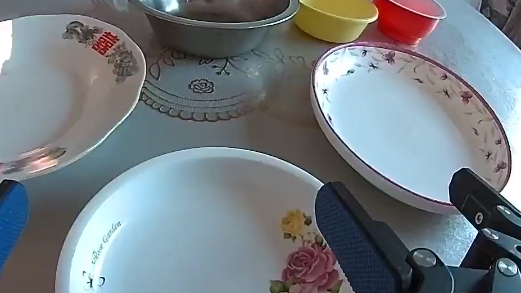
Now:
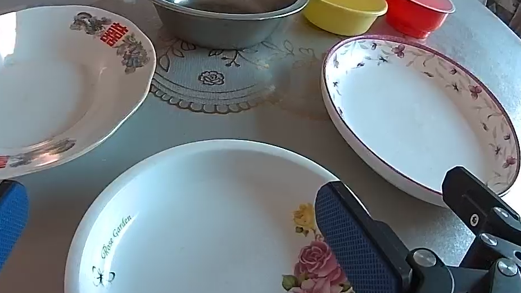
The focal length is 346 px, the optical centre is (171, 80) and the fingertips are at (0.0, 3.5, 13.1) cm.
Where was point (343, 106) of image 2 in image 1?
[332, 113]
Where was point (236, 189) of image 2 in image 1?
[224, 196]
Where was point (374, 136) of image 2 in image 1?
[362, 143]
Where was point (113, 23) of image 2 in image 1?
[105, 32]
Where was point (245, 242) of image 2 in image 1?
[234, 249]
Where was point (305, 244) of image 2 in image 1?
[293, 250]
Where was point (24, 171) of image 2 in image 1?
[17, 178]
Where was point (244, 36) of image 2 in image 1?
[235, 45]
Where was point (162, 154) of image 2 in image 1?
[151, 161]
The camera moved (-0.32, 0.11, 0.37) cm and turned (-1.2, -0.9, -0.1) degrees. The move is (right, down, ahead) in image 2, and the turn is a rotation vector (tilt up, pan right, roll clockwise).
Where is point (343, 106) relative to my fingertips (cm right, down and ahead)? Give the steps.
Same point in image 1: (332, 113)
Lens distortion: too large to triangulate
Estimated depth ≈ 24.7 cm
Right of the camera ≈ 13.5 cm
Down from the camera ≈ 2.0 cm
Offset = (right, down, depth) - fingertips = (13.5, 2.0, 24.7) - (0.0, 3.5, 13.1) = (13.5, -1.5, 11.6) cm
If I closed now, would that point be between the fingertips? no
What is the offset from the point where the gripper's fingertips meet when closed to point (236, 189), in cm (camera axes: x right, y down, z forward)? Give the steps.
Same point in image 1: (224, 196)
Lens distortion: small
Corrected for the turn = (224, 196) rotated by (1.2, 0.9, 0.1) degrees = (229, 188)
Shift in x = 229 - 236 = -7 px, too small to triangulate
Estimated depth ≈ 18.3 cm
Right of the camera ≈ 3.6 cm
Down from the camera ≈ 6.1 cm
Offset = (right, down, depth) - fingertips = (3.6, 6.1, 18.3) - (0.0, 3.5, 13.1) = (3.6, 2.6, 5.2) cm
If I closed now, would that point be between the fingertips? no
